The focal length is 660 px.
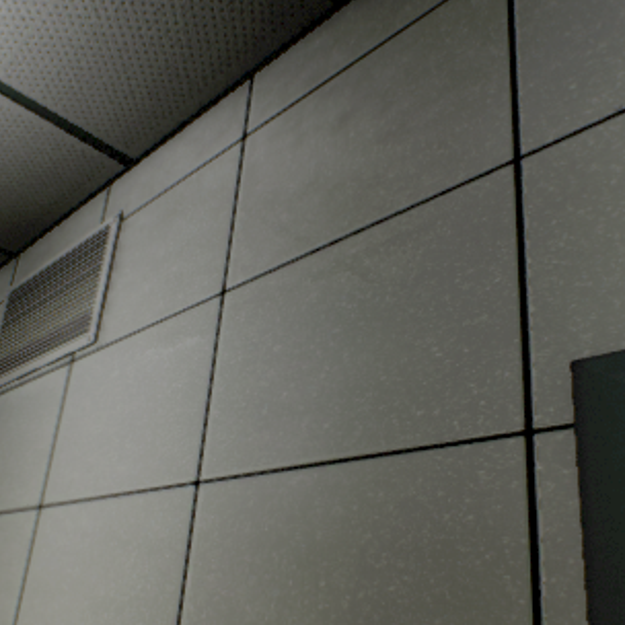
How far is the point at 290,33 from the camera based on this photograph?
6.05ft

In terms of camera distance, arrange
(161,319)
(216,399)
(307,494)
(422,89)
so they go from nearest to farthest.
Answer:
(307,494)
(422,89)
(216,399)
(161,319)

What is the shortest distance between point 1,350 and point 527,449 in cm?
239

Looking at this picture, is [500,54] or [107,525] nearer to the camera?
[500,54]

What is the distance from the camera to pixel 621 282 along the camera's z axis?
0.93m

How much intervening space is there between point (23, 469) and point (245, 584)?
4.17 feet

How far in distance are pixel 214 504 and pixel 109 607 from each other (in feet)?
1.42

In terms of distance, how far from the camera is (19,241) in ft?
9.62

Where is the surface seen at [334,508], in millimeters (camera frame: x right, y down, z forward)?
(40, 358, 1153)

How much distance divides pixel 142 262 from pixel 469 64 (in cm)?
118

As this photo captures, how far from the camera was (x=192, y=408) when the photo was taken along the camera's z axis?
1.60 m

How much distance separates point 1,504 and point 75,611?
29.4 inches

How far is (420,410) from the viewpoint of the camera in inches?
43.3

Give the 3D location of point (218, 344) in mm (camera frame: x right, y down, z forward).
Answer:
(-228, 87, 1619)

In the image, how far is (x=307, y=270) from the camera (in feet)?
4.83

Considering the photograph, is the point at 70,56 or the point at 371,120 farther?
the point at 70,56

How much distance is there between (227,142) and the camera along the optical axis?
6.48ft

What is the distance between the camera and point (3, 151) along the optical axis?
2.39m

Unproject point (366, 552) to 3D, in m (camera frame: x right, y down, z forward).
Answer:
(0.09, 0.41, 1.06)

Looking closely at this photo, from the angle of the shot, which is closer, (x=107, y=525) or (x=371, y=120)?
(x=371, y=120)

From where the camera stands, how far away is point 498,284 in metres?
1.09

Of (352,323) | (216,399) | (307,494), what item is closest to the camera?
(307,494)

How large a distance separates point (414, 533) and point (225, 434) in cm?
58
